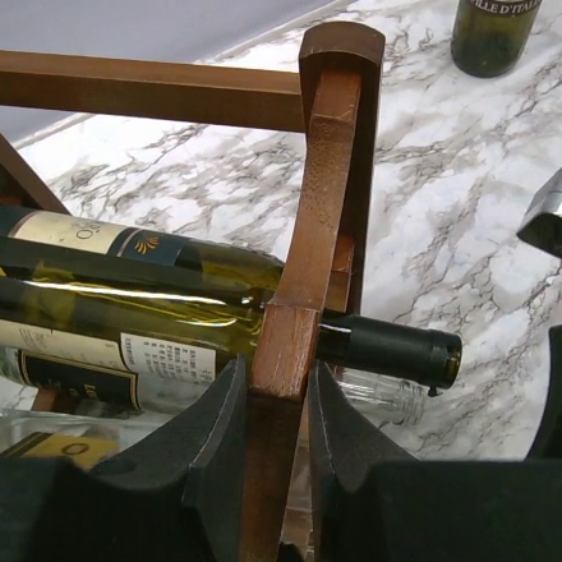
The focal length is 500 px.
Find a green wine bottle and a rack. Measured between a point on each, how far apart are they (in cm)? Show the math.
Green wine bottle: at (493, 28), depth ≈ 46.3 cm
Rack: at (328, 102), depth ≈ 17.2 cm
Difference across the image ≈ 25.5 cm
Depth difference = 46.3 - 17.2 = 29.1 cm
Distance = sqrt(difference across the image^2 + depth difference^2) = sqrt(25.5^2 + 29.1^2) = 38.7 cm
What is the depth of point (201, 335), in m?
0.230
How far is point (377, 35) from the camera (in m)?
0.174
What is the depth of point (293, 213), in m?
0.464
